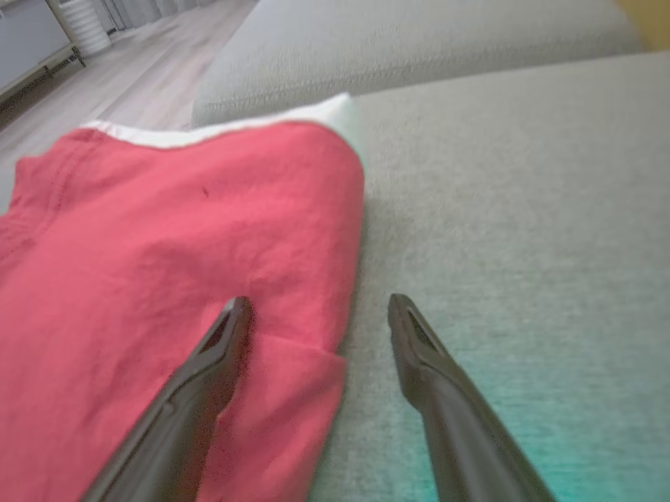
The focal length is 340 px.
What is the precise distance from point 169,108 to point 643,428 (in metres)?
1.66

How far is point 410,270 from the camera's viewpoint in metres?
0.13

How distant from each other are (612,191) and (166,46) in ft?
9.04

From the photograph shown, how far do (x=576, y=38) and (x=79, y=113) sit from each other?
6.620 ft

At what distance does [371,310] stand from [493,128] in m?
0.13

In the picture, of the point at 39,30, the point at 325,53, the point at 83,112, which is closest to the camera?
the point at 325,53

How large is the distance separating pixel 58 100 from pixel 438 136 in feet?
8.26

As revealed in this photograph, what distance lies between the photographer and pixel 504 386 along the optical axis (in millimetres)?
95

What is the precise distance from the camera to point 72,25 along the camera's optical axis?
7.792ft

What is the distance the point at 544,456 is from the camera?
82 millimetres

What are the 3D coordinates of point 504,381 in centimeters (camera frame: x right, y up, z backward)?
(4.8, -3.7, -9.6)

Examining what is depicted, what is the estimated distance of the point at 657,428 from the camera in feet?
0.27

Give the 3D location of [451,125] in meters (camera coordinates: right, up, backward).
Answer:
(0.065, 0.070, -0.203)

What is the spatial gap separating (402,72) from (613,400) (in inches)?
15.26

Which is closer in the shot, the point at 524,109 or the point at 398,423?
the point at 398,423

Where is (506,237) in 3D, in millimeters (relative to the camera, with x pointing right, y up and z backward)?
(64, 5, -134)

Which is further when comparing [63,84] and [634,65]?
[63,84]

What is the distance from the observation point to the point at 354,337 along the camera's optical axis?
11.1cm

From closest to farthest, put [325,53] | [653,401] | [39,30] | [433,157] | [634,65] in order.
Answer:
[653,401] < [433,157] < [634,65] < [325,53] < [39,30]

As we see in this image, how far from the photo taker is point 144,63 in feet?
6.75

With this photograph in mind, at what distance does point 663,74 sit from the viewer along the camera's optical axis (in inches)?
8.43

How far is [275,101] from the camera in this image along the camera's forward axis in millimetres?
423

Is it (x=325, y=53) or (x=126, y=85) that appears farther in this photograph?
(x=126, y=85)
